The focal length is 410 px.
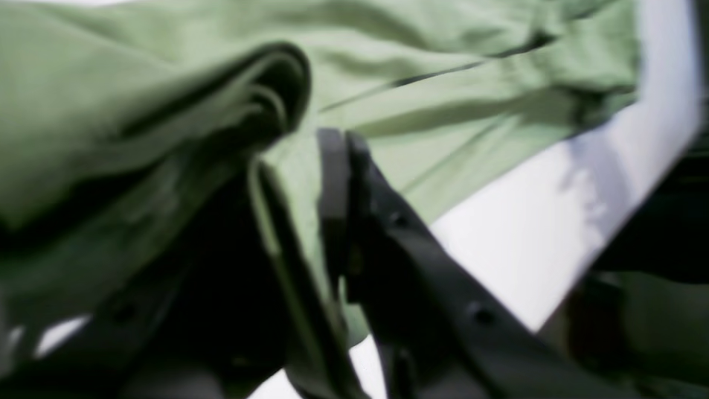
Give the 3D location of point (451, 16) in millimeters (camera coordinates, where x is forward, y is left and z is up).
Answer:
(282, -65, 126)

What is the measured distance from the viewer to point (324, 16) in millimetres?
238

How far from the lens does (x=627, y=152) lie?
54.4 cm

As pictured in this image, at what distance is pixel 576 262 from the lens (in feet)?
1.489

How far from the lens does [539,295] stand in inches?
15.89

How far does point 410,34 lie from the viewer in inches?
10.45

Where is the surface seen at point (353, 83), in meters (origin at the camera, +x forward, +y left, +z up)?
(0.244, 0.002, 0.070)

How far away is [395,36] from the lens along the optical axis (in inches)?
10.35

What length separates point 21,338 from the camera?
0.134m

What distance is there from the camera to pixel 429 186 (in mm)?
272

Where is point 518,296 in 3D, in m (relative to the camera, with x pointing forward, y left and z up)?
(0.381, -0.145, -0.087)

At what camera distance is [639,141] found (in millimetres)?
576
